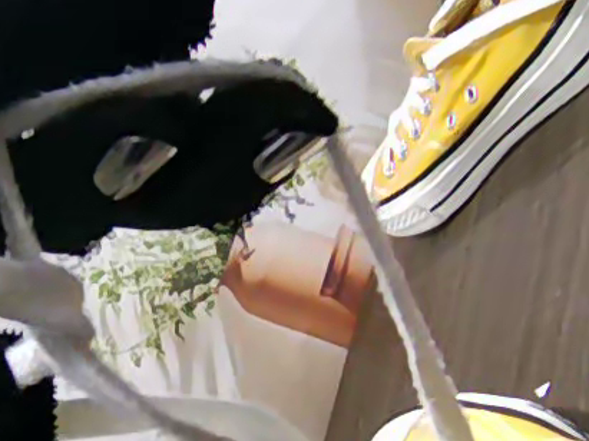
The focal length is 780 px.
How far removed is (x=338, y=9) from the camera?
0.706m

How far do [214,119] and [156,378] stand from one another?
0.434 metres

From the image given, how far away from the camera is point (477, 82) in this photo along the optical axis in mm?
398

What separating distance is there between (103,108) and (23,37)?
15 mm

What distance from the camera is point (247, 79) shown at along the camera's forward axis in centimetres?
11.5

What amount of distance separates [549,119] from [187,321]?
0.875 feet

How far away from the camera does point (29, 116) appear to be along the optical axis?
103 mm

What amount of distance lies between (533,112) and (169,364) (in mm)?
275

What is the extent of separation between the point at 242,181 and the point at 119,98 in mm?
24

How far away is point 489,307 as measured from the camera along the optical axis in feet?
1.198

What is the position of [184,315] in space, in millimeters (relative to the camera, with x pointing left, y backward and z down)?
(78, -546, 67)

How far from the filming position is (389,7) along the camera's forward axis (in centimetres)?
71.9

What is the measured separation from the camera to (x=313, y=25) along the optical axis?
691 millimetres

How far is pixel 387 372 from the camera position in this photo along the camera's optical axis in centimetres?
45.3

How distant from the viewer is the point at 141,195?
0.393 feet

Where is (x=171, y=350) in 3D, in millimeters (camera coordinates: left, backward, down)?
(86, -535, 90)

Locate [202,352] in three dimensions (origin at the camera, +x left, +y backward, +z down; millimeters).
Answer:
(65, -542, 93)
